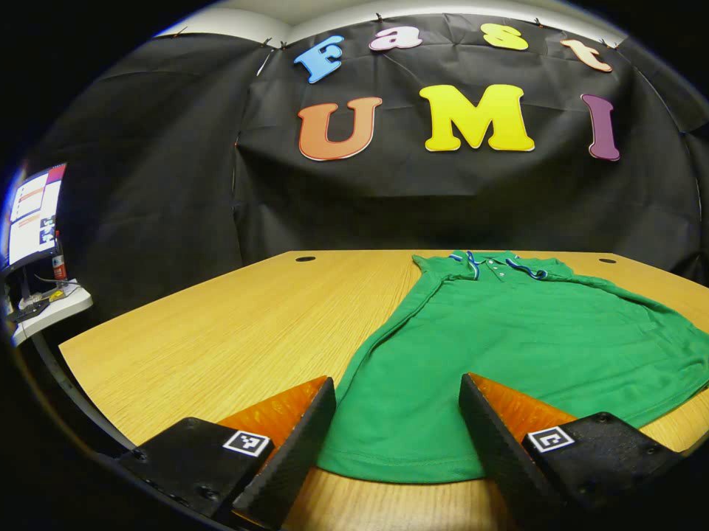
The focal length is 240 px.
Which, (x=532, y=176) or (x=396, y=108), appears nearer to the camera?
(x=532, y=176)

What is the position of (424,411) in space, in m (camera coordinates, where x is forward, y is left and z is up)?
(0.123, -0.041, -0.110)

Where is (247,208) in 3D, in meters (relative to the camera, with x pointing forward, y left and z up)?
(0.806, 0.411, 0.240)

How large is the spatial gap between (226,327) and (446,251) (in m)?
0.545

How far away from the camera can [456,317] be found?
0.242 metres

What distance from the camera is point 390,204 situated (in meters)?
0.680

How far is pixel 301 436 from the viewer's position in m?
0.078

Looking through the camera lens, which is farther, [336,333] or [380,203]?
[380,203]

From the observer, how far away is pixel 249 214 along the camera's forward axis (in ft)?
2.673

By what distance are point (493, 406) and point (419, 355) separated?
10.5cm

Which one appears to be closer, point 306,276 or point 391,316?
point 391,316

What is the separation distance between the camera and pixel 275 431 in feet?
0.249

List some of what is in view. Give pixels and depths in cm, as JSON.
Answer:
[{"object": "green shirt", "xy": [512, 346], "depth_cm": 16.8}, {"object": "bench", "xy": [232, 332], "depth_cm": 26.1}]

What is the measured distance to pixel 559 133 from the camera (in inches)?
15.31

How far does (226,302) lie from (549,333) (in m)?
0.455

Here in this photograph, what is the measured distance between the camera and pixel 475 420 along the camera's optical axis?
0.091m

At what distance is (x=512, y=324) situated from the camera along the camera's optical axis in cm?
20.4

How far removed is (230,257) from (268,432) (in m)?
0.863
